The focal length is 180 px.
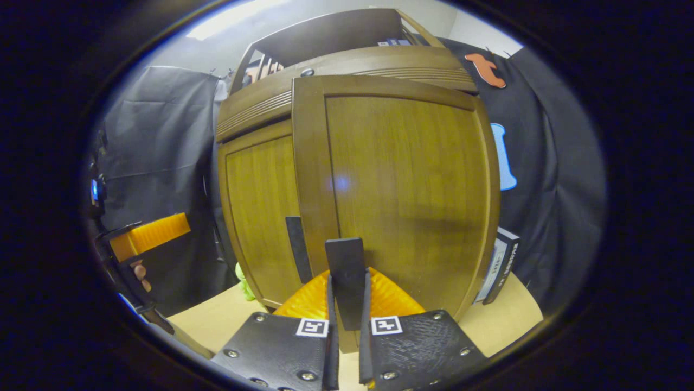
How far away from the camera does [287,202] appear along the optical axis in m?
0.292

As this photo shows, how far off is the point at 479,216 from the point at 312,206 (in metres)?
0.210

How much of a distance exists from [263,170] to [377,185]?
0.777 feet

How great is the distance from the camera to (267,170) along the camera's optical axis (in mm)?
293

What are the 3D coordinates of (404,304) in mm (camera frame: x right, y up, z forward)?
(33, -68, 78)

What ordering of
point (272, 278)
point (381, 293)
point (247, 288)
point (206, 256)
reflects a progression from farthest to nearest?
point (206, 256), point (247, 288), point (272, 278), point (381, 293)

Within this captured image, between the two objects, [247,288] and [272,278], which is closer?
[272,278]

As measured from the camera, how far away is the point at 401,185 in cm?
15.8

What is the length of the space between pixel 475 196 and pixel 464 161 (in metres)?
0.052

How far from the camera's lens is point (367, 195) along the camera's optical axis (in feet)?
0.511

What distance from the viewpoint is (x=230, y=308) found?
42.0 cm

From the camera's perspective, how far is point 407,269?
0.561 ft

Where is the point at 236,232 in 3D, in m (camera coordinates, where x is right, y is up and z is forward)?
(-0.264, -0.088, 0.344)

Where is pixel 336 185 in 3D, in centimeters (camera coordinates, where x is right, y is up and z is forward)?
(-0.9, 1.4, 15.1)

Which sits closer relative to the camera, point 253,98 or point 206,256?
point 253,98

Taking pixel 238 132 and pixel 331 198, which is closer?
pixel 331 198

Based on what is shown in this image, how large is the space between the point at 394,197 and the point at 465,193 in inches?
3.81

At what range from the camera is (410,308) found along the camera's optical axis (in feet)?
0.241

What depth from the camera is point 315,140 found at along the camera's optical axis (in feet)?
0.469

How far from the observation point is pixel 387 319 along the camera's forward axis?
6.2cm

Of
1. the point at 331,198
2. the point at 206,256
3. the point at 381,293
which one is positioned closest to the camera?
the point at 381,293

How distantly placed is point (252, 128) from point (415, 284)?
1.328 feet

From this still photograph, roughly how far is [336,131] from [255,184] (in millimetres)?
236
